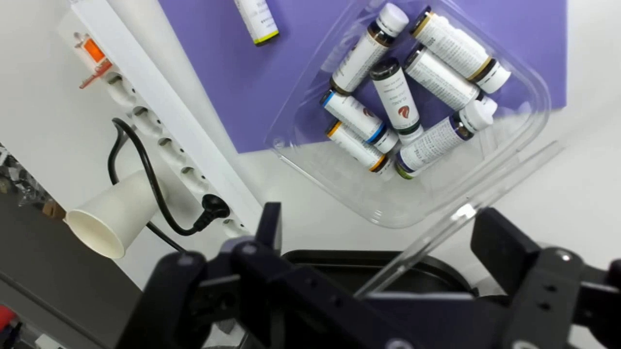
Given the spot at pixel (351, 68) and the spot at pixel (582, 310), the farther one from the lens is the spot at pixel (351, 68).
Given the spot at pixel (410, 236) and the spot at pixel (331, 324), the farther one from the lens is the spot at pixel (410, 236).
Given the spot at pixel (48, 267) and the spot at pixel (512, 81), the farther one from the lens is the spot at pixel (48, 267).
